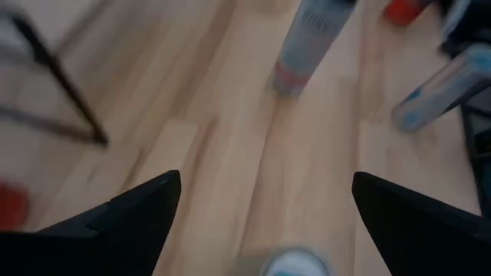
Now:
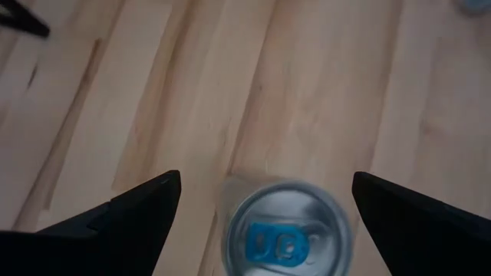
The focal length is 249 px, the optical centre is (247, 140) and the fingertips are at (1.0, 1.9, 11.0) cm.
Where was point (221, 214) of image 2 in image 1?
out of view
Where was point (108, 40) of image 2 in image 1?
[150, 151]
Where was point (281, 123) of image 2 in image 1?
[279, 210]
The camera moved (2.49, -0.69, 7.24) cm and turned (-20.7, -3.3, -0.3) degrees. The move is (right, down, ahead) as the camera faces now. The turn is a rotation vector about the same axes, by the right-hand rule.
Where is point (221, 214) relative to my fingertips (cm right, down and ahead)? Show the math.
In image 1: out of view, so can't triangulate
Depth ≈ 22.3 cm
Right of the camera = (x - centre x) × depth / focal length = (221 - 247) × 22.3 / 249 = -2.3 cm
Down from the camera = (y - centre y) × depth / focal length = (214 - 140) × 22.3 / 249 = 6.6 cm
Offset = (right, down, depth) - fingertips = (-2.3, 6.6, 22.3) - (1.0, 1.9, 11.0) = (-3.3, 4.7, 11.3) cm
If I closed now, would that point be between the fingertips? no
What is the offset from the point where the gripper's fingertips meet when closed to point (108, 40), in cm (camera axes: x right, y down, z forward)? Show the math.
In image 1: (150, 151)
Lens distortion: small
With the camera's turn undone = (150, 151) rotated by (20.7, 3.3, 0.3) degrees = (162, 59)
Parallax in x = 162 - 108 = 54 px
Pixels from centre = 162 - 247 = -85 px
Depth = (focal length × move right - pixels from centre × move ahead) / parallax = (249 × 2.49 - (-85) × 7.24) / 54 = (620.01 - (-615.4)) / 54 = 1235.41 / 54 = 22.9 cm
Right of the camera ≈ -12.9 cm
Down from the camera ≈ -9.4 cm
Offset = (right, down, depth) - fingertips = (-12.9, -9.4, 22.9) - (1.0, 1.9, 11.0) = (-13.9, -11.3, 11.9) cm
If I closed now, would that point be between the fingertips? no
